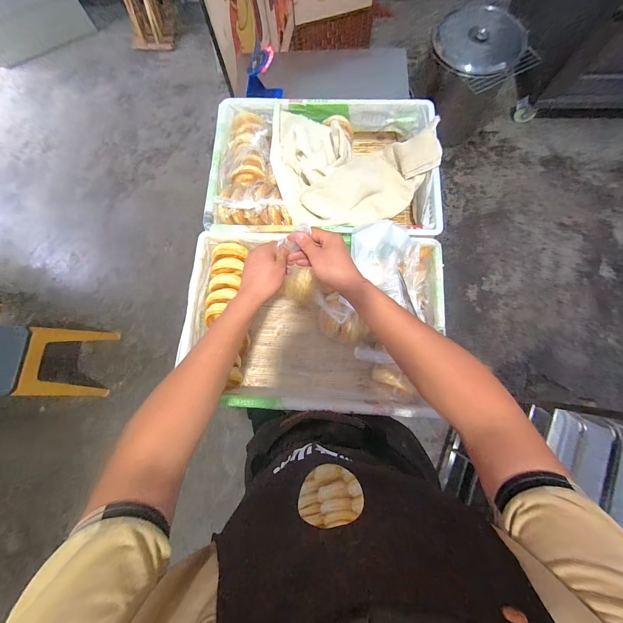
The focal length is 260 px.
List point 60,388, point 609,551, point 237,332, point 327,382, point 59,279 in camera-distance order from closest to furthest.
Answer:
point 609,551
point 237,332
point 327,382
point 60,388
point 59,279

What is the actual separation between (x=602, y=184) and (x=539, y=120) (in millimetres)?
651

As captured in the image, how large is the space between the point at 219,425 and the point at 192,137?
6.311 ft

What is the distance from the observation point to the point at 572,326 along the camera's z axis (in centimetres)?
149.1

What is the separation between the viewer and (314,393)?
68.6 cm

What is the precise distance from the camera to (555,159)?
72.29 inches

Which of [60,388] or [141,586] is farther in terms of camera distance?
[60,388]

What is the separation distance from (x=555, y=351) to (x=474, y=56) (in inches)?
64.98

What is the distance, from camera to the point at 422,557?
0.767 ft

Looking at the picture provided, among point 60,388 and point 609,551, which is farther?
point 60,388

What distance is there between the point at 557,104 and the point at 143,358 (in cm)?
313.4

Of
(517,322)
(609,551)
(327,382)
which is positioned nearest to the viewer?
(609,551)

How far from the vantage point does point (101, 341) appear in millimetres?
1524

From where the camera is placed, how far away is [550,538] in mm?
223

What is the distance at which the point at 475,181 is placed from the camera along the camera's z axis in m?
1.77

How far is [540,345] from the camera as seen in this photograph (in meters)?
1.50

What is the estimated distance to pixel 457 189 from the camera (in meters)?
1.78

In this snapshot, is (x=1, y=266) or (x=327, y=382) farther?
(x=1, y=266)

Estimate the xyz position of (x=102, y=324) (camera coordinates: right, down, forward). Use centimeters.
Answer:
(-126.5, 8.0, 160.5)

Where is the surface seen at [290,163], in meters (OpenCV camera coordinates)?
(-0.054, -0.385, 0.687)

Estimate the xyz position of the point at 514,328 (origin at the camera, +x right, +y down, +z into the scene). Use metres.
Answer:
(1.169, 0.096, 1.524)

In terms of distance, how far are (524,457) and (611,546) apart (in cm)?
8.4

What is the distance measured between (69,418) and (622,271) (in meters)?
3.55
